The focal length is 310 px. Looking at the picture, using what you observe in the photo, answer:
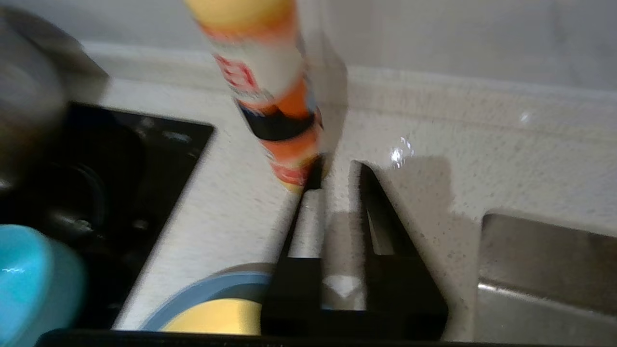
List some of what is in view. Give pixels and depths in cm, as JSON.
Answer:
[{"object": "orange-and-white bottle", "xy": [269, 87], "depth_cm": 17.7}, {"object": "black hob", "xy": [121, 159], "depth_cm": 35.8}]

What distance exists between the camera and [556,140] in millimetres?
307

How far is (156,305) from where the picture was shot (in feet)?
0.90

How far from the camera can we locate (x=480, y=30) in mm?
262

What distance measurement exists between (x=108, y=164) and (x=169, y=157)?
0.07 m

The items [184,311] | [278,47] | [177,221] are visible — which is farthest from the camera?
[177,221]

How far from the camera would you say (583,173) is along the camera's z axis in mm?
288

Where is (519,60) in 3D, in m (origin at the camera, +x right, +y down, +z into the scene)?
(0.183, -0.102, 0.270)

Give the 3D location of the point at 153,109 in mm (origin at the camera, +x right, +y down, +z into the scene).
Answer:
(-197, -86, 395)

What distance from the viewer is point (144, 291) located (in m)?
0.28

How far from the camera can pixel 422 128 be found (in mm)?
337

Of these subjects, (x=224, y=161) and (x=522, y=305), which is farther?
(x=224, y=161)

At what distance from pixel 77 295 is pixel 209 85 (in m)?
0.27

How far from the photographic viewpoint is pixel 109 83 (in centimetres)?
42.5

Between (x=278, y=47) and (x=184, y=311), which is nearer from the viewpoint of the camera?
(x=278, y=47)

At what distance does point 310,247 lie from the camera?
277 mm

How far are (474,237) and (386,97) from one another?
0.552 feet

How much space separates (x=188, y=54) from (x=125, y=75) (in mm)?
105
